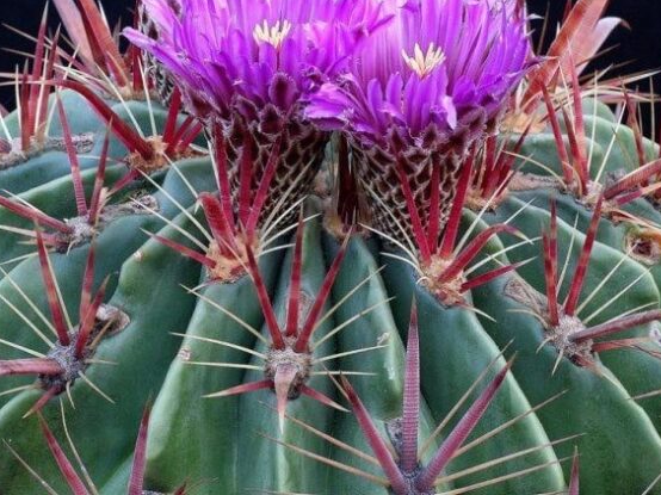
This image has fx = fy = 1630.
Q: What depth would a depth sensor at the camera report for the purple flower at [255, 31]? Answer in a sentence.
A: The depth is 10.8 in.
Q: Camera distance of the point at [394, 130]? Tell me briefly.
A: 10.7 in or so.
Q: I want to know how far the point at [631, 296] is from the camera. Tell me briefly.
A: About 11.5 in from the camera.
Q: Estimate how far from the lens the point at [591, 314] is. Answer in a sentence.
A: It's roughly 11.4 in from the lens.
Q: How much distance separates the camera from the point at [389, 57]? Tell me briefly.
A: About 10.9 in.
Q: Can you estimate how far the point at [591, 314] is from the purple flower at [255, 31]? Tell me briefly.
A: Roughly 3.1 in in a straight line.
